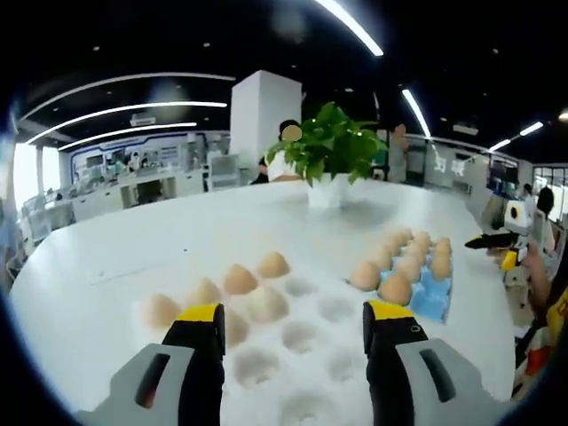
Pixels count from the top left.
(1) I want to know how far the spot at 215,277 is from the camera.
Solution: 11 in.
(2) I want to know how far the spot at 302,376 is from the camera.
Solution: 4 in.
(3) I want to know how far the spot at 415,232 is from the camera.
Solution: 18 in.
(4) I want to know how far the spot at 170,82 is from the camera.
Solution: 96 in.
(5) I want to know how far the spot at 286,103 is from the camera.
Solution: 124 in.
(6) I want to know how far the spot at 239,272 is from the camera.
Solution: 8 in.
